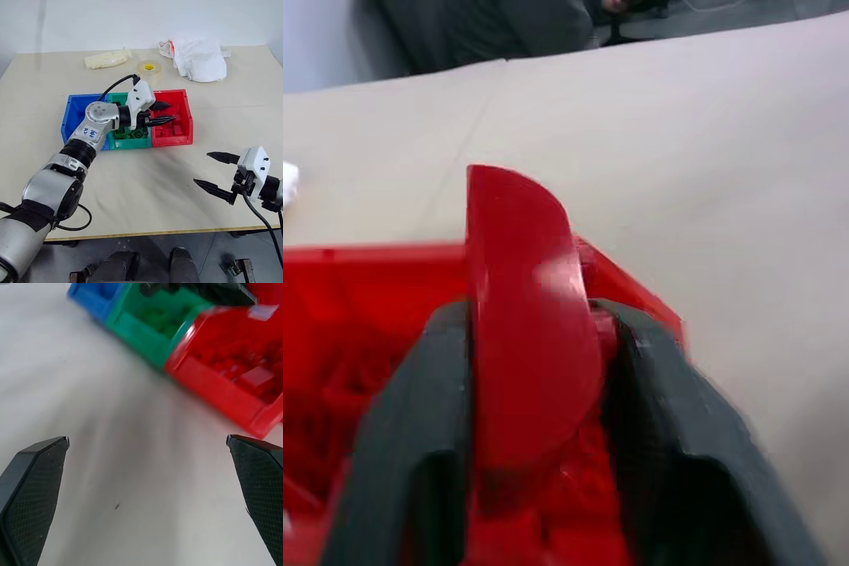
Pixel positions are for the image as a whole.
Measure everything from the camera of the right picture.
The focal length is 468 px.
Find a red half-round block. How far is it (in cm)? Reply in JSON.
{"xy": [520, 330], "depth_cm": 7.0}
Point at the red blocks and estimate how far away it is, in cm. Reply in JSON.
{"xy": [305, 437], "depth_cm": 20.6}
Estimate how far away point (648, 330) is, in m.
0.072
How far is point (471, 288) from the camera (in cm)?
8.5
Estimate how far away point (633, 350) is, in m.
0.069
